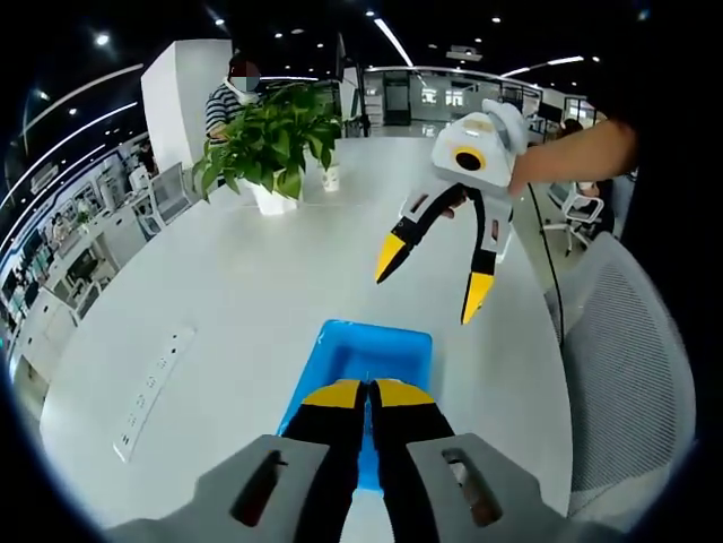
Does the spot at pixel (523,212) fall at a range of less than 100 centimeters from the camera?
Nope

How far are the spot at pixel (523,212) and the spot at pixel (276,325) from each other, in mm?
2719 millimeters

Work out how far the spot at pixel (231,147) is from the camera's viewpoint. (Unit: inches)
About 17.1 inches.

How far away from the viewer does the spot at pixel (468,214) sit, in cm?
Its depth is about 54.8 centimeters.

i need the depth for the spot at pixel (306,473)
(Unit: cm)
About 4.3 centimeters from the camera.

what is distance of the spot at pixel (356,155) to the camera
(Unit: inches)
Close to 42.6 inches.

